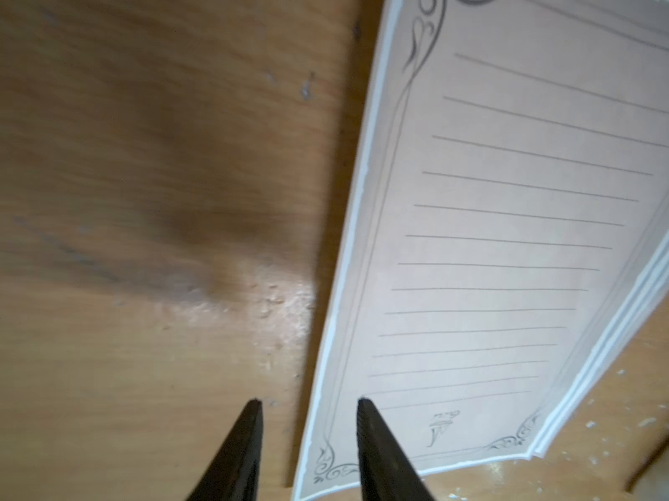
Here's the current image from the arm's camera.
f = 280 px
Up or down from the gripper's aim in the wrist cam: how far to the paper @ (521, 235)?
[a] up 3.7 cm [b] down 3.7 cm
[a] up 3.7 cm
For this image, determine the depth of the paper @ (521, 235).
[a] 12.9 cm [b] 8.5 cm
[a] 12.9 cm
How far must the arm move sideways so the gripper is aligned with the paper @ (521, 235)?
[a] left 10.0 cm [b] right 10.0 cm
[b] right 10.0 cm
